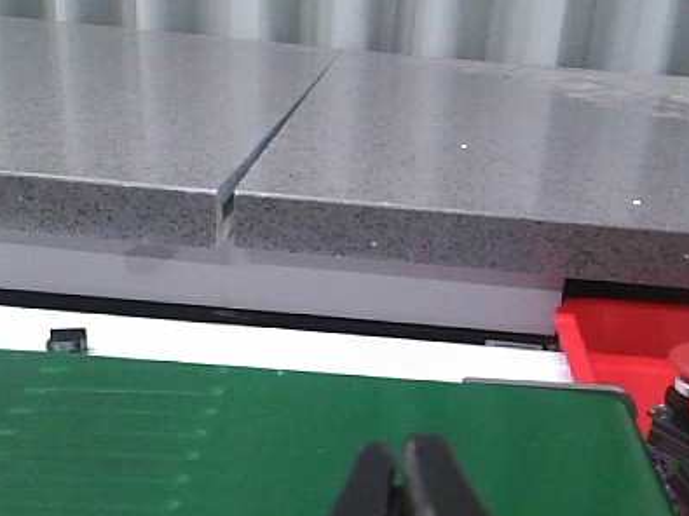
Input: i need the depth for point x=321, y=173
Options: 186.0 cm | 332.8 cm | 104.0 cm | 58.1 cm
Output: 58.1 cm
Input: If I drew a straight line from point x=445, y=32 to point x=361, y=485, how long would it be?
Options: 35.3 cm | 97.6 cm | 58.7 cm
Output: 97.6 cm
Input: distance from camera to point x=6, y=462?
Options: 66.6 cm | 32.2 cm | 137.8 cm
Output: 32.2 cm
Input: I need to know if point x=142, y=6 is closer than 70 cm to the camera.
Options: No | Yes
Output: No
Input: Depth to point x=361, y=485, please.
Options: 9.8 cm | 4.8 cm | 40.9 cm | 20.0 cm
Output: 9.8 cm
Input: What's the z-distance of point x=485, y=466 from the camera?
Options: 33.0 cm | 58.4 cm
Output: 33.0 cm
